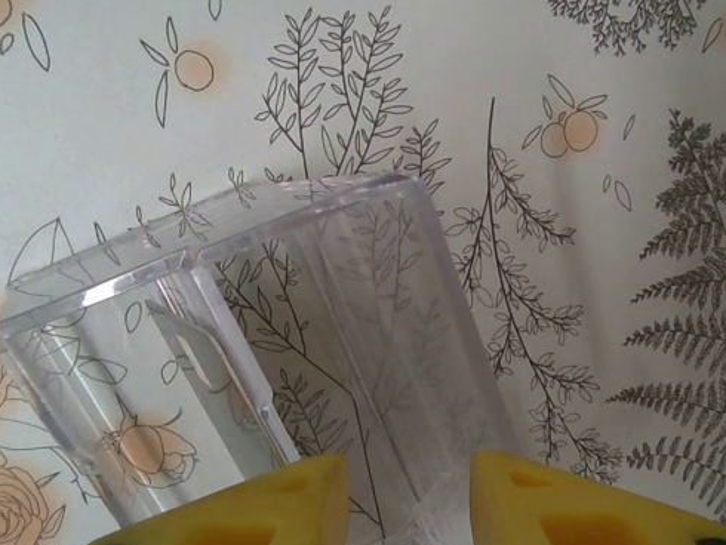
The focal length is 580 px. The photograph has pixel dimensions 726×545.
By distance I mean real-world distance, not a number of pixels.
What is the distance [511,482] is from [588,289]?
0.091m

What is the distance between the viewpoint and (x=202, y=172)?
132mm

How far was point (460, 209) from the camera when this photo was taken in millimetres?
144

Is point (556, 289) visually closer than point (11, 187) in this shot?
No

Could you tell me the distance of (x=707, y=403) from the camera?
0.172 metres

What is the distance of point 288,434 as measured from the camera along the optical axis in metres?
0.150

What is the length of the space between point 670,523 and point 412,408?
3.67 inches

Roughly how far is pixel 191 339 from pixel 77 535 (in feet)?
0.190

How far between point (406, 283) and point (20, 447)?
9.9 centimetres

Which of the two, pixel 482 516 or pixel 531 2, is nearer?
pixel 482 516

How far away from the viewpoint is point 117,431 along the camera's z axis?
143mm

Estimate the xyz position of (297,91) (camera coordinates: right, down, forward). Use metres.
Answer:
(-0.015, -0.041, 0.131)

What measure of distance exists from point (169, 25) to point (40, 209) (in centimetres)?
4.8

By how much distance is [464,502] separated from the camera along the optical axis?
0.540 feet

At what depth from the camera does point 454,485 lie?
16.3 centimetres

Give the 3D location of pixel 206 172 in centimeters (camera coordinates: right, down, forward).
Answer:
(-3.5, -2.3, 13.2)

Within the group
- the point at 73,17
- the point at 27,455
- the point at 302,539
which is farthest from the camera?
the point at 27,455

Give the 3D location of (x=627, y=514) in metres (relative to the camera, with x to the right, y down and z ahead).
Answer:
(0.032, 0.029, 0.068)

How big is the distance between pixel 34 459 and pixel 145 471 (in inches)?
0.98

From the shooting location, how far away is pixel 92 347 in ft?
0.450

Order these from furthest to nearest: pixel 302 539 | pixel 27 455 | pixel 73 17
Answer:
pixel 27 455
pixel 73 17
pixel 302 539

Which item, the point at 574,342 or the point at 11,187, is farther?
the point at 574,342

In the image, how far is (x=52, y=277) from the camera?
0.131 meters
